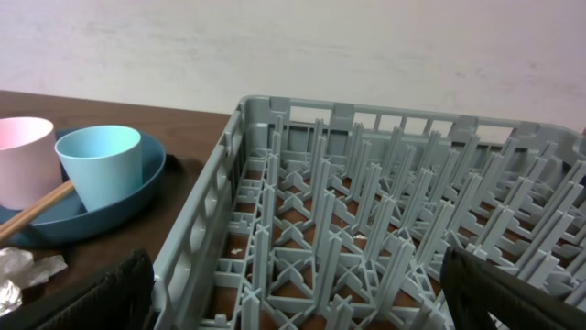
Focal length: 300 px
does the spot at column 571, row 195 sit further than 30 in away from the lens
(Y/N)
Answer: N.
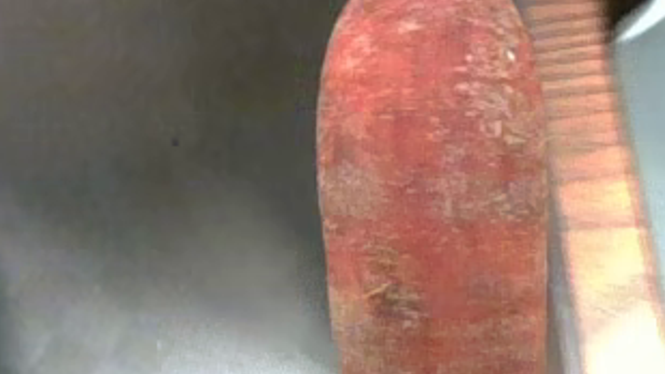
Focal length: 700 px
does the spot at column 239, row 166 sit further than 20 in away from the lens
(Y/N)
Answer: N.
